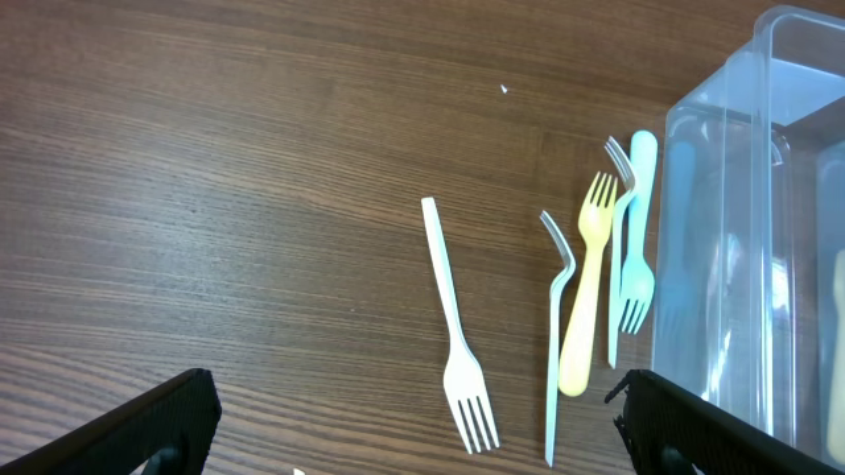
Input: If the image were flipped vertically, which would be further left, the yellow fork seen at [600, 202] or the white fork seen at [465, 387]?
Output: The white fork.
Input: Suppose the robot is aiming for the white fork seen at [465, 387] but is positioned above the yellow fork seen at [600, 202] by mistake. To fix this, should it move right or left?
Output: Left.
